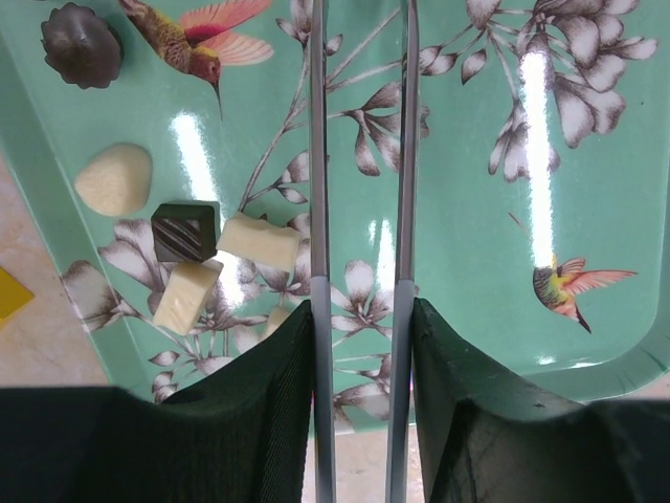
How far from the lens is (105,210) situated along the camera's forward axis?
212 mm

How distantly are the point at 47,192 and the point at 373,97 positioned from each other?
0.520 ft

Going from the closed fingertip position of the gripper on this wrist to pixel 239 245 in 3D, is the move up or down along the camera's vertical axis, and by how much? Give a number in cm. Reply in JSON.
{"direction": "up", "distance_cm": 2.2}

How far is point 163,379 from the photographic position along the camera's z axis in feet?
0.877

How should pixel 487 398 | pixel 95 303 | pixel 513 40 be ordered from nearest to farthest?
pixel 487 398 → pixel 513 40 → pixel 95 303

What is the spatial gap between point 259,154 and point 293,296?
7.5 cm

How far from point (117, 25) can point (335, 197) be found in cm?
11.8

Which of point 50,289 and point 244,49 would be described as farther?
point 50,289

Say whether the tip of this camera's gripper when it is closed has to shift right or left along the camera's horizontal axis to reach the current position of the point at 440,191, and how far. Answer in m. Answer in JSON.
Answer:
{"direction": "right", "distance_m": 0.040}

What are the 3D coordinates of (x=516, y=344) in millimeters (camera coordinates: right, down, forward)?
(100, 51, 242)

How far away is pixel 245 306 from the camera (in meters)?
0.244

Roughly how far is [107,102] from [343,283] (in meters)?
0.138

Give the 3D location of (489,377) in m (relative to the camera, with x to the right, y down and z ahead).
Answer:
(0.029, 0.024, 0.083)

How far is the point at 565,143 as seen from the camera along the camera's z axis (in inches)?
7.85

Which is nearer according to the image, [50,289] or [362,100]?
[362,100]

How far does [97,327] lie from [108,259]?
0.036 m

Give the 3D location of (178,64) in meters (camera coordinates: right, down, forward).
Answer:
(-0.068, -0.081, 0.200)

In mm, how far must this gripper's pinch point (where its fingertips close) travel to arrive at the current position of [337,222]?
81

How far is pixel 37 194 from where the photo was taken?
0.217 meters

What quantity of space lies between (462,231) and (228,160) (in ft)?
0.383

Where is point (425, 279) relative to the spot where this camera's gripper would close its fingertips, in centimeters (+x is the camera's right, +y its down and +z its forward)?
(3.7, -0.5, 8.1)

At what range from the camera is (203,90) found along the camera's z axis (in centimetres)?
20.4

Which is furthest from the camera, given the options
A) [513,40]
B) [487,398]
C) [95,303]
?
[95,303]

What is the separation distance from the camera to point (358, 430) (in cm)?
25.2

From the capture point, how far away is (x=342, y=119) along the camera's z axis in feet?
0.667

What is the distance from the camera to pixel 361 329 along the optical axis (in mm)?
244
